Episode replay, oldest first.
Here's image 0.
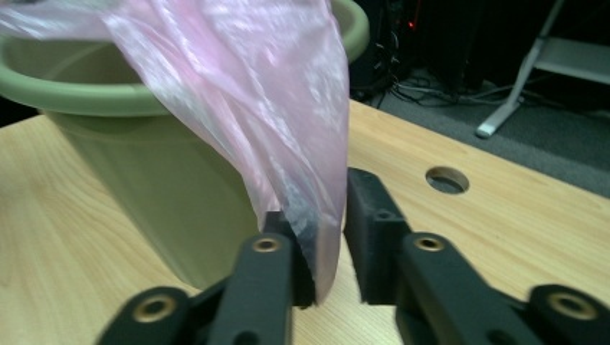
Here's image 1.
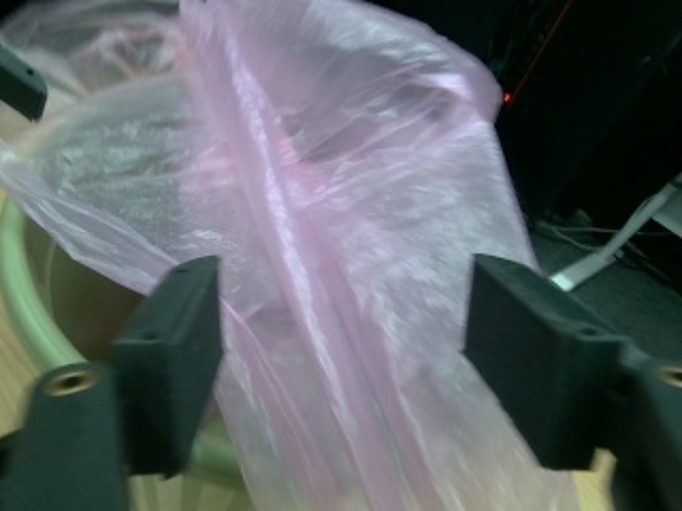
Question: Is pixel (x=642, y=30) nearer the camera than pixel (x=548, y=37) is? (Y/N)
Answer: Y

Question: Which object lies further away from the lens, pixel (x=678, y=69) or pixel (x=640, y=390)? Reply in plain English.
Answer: Pixel (x=678, y=69) is deeper.

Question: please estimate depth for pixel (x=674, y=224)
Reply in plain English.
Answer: That's 165.8 cm.

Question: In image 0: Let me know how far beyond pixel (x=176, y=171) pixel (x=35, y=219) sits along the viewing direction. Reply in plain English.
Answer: by 17.7 cm

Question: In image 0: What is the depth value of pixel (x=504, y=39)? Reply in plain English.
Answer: Approximately 160.4 cm.

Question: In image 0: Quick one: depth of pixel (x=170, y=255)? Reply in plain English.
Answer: The camera is 23.1 cm from pixel (x=170, y=255).

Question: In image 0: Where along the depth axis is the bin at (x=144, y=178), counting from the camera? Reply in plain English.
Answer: Roughly 16.1 cm.

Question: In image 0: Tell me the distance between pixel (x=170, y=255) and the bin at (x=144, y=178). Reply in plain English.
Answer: The distance is about 9.2 cm.

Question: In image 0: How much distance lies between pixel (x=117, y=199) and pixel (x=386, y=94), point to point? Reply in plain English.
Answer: 185.3 cm or so.

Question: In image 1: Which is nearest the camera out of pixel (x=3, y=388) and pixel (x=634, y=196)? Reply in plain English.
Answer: The nearer one is pixel (x=3, y=388).

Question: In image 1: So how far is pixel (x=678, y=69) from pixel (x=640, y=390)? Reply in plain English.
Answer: 170.1 cm

